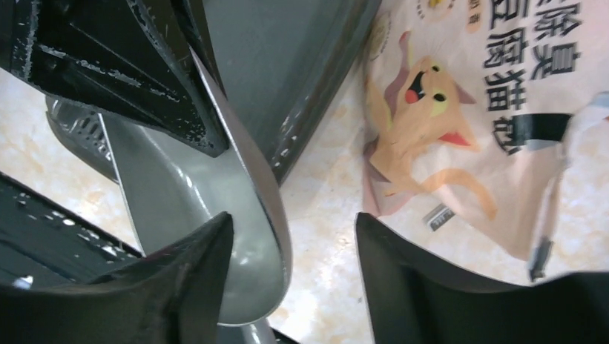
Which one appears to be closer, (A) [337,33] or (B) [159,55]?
(B) [159,55]

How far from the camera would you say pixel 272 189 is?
0.476 feet

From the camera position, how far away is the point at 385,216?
403 millimetres

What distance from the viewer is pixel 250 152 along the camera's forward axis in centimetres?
13.7

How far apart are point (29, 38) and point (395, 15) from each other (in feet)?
0.946

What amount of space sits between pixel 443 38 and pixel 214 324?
0.869ft

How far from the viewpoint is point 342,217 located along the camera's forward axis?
1.327 feet

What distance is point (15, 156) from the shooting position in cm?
38.9

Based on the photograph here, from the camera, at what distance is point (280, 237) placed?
138 mm

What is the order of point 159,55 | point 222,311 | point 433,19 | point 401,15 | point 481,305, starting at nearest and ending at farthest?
1. point 481,305
2. point 159,55
3. point 222,311
4. point 433,19
5. point 401,15

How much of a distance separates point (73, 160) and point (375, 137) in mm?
366

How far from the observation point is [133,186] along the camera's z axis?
0.164 m

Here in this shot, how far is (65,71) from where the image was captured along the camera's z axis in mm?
123

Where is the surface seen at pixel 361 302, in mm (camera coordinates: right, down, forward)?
(73, 166, 404)

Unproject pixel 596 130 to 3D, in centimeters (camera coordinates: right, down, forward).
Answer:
(38.8, -5.6, 42.1)

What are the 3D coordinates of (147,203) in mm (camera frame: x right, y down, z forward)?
(-82, 17, 167)

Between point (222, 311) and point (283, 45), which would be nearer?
point (222, 311)

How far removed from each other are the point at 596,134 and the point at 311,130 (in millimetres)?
392

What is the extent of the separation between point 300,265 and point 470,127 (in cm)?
25.2

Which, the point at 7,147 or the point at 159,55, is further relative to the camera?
the point at 7,147

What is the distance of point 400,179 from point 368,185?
8.8 centimetres

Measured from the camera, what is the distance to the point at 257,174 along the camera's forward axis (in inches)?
5.30

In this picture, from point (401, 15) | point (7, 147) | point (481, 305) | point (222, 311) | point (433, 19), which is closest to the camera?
point (481, 305)
